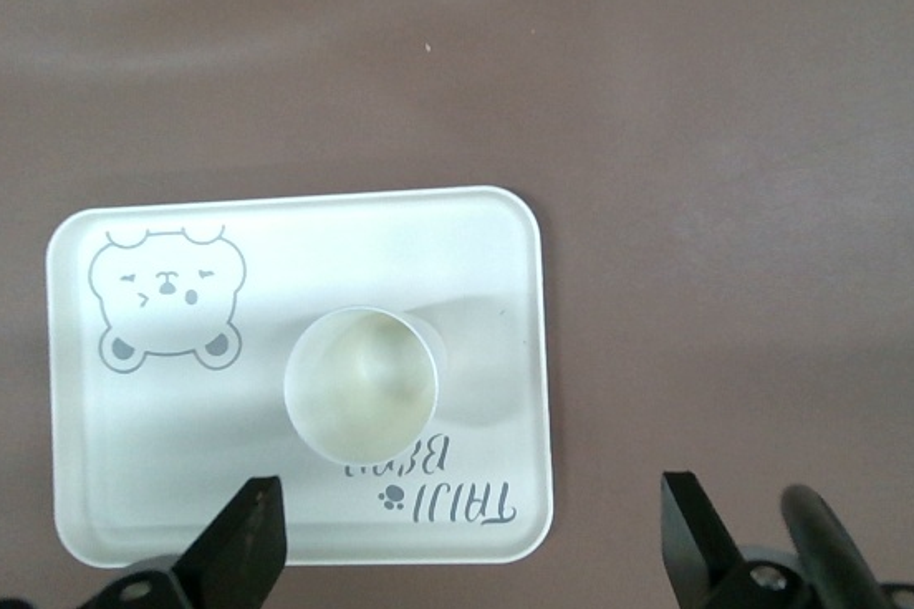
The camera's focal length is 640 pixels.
Q: Hey, how wide's the tray near <184, 305>, in m? Tell me briefly.
A: 0.311 metres
Q: Along the viewing direction, how far away is the tray near <184, 305>, in m? Tell me briefly.
A: Roughly 0.399 metres.
